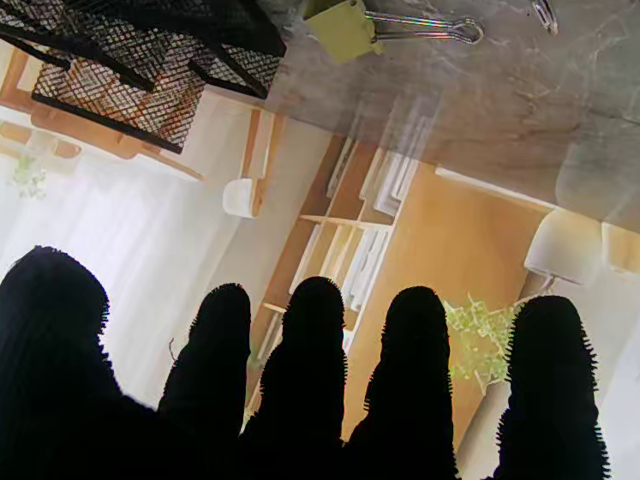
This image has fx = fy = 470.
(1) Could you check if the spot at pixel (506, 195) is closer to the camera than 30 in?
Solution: Yes
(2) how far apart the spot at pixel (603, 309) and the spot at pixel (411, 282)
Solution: 8.1 in
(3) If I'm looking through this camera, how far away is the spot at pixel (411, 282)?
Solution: 21.2 in
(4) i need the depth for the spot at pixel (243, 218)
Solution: 22.0 in
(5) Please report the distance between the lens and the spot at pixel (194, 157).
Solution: 22.8 in
